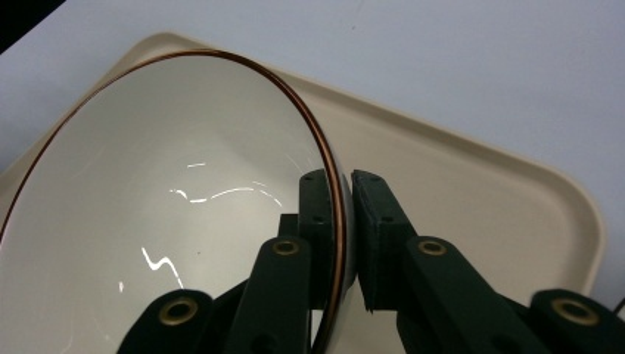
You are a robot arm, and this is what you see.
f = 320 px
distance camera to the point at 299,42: 269 mm.
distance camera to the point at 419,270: 64 mm.
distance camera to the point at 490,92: 208 mm.
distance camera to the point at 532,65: 210 mm.
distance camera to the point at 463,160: 189 mm.
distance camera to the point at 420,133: 199 mm.
